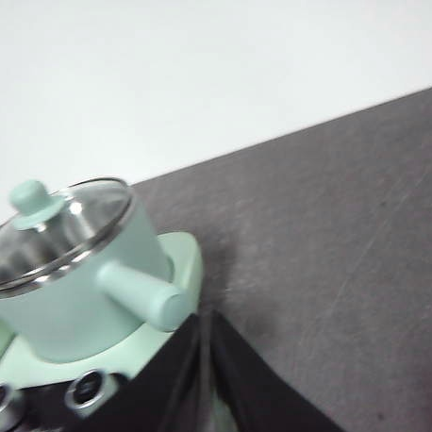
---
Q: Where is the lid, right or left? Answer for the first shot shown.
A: left
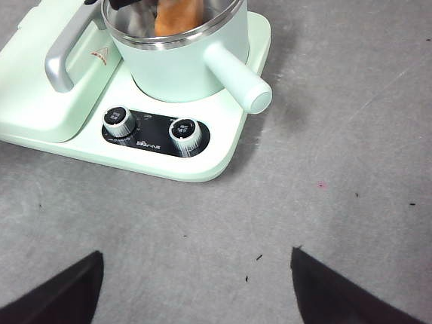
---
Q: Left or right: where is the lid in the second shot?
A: left
